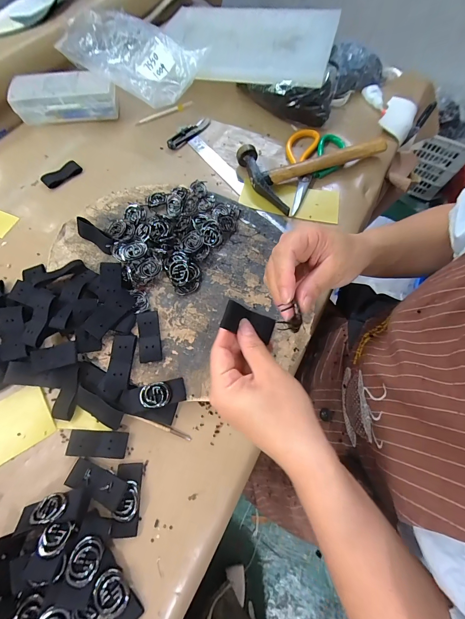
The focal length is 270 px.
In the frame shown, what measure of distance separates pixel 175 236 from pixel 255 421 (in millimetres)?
270

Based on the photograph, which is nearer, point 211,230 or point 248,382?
point 248,382

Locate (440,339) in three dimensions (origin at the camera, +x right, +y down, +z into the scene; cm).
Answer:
(16.9, 2.4, 21.9)

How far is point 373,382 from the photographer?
260 millimetres

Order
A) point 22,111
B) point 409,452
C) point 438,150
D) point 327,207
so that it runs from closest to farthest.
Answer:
point 409,452
point 327,207
point 22,111
point 438,150

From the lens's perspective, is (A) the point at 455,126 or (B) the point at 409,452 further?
(A) the point at 455,126

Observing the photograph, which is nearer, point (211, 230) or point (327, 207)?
point (211, 230)

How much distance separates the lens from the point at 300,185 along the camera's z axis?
434 mm

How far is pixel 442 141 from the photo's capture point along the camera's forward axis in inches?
45.07

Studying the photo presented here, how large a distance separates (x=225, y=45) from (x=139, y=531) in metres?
0.881

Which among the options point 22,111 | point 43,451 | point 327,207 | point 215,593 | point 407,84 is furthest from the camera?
point 215,593

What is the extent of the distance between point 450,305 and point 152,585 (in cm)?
36.2

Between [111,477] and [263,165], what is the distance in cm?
50.7

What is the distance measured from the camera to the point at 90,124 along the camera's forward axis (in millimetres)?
501

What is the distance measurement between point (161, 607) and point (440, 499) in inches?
10.11

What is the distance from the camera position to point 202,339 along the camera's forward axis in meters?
0.331

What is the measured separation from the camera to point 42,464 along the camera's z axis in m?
0.296

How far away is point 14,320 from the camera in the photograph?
32.6 centimetres

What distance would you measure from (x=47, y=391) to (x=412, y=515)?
0.369 meters

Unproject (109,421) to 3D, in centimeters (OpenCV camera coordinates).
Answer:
(-13.4, 12.3, 30.5)

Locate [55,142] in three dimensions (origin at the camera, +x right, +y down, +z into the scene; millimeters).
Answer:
(-309, -291, 471)

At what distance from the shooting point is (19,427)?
30.9 cm

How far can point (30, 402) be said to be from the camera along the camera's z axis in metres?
0.317
